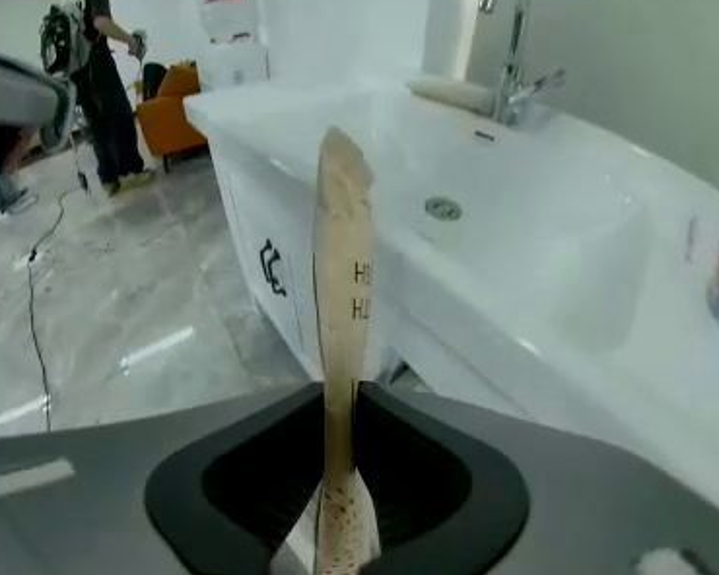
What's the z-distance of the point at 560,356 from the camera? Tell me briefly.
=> Close to 15.0 cm.
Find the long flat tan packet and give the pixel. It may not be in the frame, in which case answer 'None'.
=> 341,337
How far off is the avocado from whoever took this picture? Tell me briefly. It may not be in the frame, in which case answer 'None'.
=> None
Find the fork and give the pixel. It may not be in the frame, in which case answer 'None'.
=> None
